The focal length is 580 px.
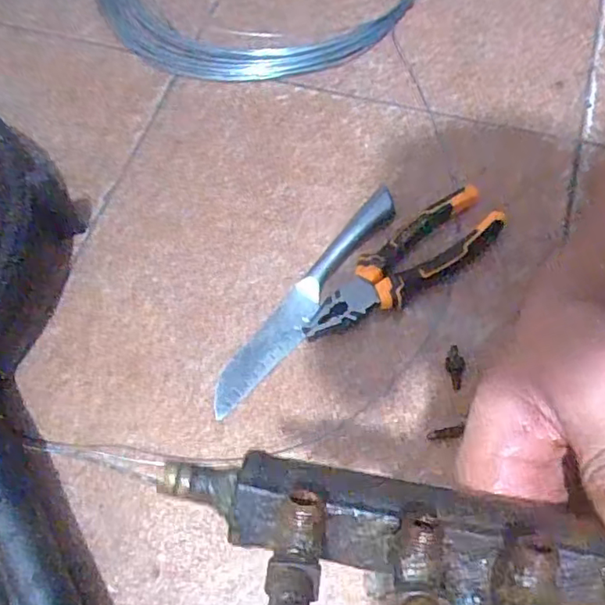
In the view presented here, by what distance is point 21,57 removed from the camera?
0.608 m

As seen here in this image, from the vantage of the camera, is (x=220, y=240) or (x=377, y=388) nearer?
(x=377, y=388)

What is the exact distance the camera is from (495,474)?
0.612 ft

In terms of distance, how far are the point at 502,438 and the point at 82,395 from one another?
353mm

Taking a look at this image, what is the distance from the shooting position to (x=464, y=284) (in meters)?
0.470

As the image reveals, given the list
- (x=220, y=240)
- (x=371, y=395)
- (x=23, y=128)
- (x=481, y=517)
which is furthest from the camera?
(x=23, y=128)

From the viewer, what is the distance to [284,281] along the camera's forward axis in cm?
48.6

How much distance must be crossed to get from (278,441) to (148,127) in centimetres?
33.5

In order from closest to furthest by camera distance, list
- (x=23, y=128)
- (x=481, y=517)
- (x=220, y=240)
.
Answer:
(x=481, y=517) → (x=220, y=240) → (x=23, y=128)

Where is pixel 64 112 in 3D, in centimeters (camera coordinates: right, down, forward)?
(-24.0, -19.1, 58.1)

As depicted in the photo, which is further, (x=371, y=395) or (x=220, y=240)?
(x=220, y=240)

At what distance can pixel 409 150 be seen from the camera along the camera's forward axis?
21.06 inches

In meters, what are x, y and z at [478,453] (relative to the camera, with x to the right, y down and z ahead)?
(0.059, 0.051, 0.193)

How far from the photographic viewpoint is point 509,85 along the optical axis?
0.567 meters

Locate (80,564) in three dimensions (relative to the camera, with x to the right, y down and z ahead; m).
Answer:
(-0.148, 0.175, 0.385)

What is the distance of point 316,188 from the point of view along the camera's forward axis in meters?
0.525

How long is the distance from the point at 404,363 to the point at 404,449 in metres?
0.066

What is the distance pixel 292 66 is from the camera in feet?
1.902

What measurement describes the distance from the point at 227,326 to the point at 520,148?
31.5 cm

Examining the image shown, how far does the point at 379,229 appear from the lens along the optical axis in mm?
488

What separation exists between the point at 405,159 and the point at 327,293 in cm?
15.4

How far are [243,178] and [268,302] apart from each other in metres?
0.132

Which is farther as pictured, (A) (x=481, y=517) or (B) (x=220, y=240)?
(B) (x=220, y=240)
